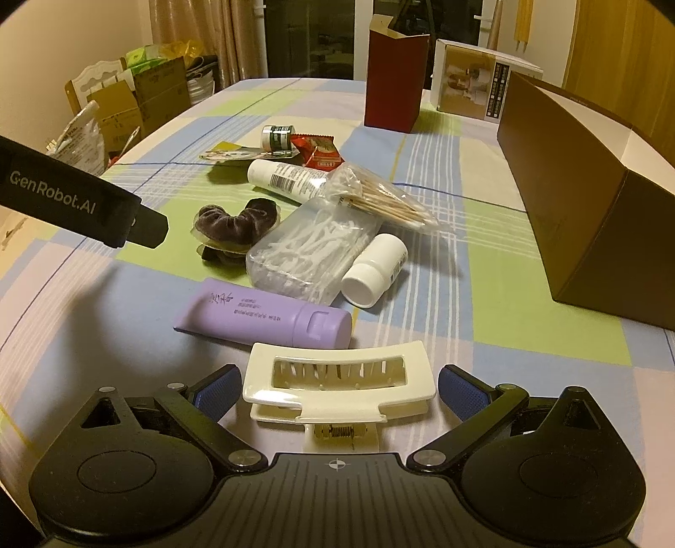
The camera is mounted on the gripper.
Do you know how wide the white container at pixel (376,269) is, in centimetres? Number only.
2.7
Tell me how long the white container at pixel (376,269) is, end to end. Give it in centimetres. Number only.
5.2
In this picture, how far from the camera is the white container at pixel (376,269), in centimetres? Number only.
18.7
